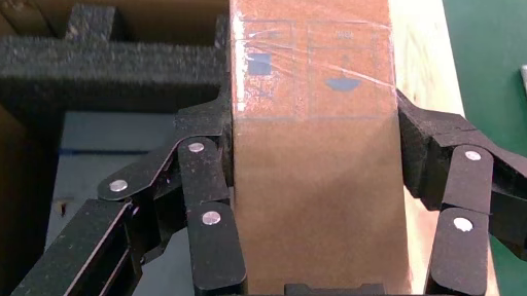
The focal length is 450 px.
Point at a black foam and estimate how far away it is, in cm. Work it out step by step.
Position in the image: (84, 72)
Edges: (92, 5), (120, 111)
Size in pixels = √((120 − 92)² + (111 − 5)²) = 110 px
Physical size ≈ 10.4 cm
Distance from the camera = focal length × physical size / size in pixels = 450 × 10.4 / 110 = 42.5 cm
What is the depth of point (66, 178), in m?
0.442
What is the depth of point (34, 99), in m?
0.418
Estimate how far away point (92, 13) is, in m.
0.412
